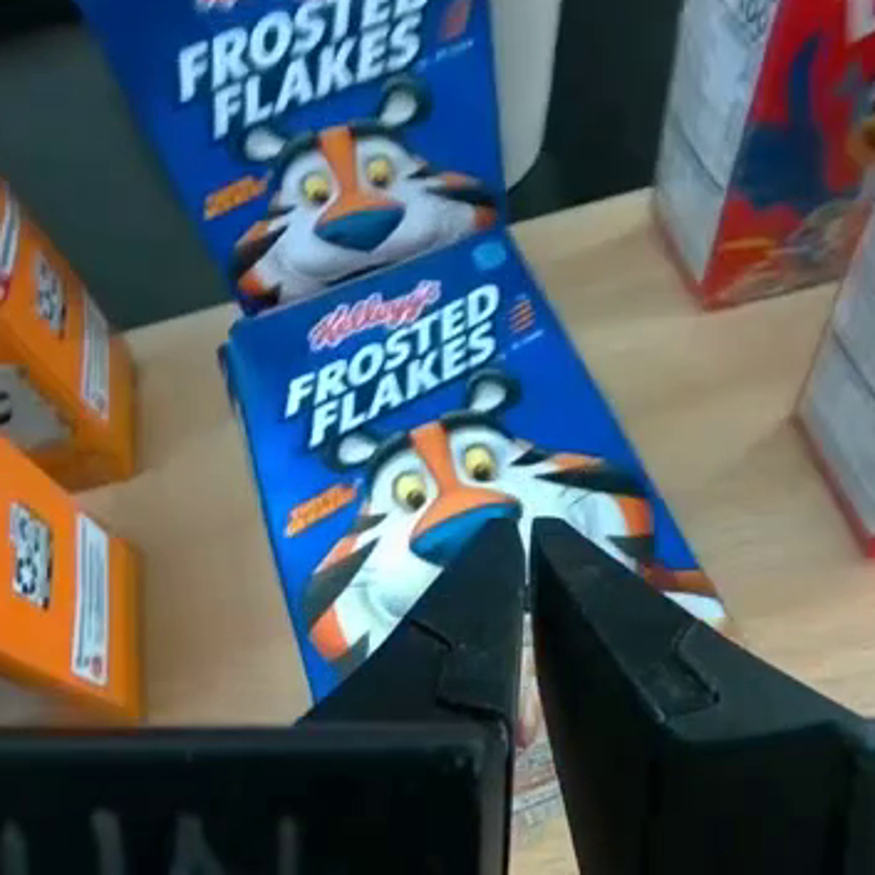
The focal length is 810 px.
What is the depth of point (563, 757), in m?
0.086
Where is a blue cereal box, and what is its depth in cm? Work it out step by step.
Position in the image: (308, 85)
Opposite edges: (157, 147), (499, 147)
Apparent span = 499 - 157 = 342 px
True span: about 7.3 cm
Distance from the camera = focal length * true span / apparent span = 810 * 7.3 / 342 = 17.3 cm
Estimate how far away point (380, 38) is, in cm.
15.6
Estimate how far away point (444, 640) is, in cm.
7.1
